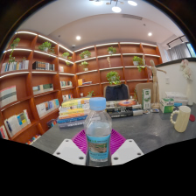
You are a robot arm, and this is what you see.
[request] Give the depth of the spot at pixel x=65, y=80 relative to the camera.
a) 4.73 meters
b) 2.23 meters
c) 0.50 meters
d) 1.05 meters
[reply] b) 2.23 meters
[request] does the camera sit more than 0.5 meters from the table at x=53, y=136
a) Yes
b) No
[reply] b) No
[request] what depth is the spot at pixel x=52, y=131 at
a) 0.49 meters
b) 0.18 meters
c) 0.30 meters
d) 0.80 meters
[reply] c) 0.30 meters
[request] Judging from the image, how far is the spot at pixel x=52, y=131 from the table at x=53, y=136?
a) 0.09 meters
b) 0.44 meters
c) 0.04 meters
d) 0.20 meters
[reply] c) 0.04 meters
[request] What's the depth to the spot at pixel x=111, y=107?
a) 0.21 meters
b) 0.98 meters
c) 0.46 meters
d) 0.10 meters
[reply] c) 0.46 meters
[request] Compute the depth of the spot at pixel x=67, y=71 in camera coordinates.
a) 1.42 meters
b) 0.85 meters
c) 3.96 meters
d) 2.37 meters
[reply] d) 2.37 meters
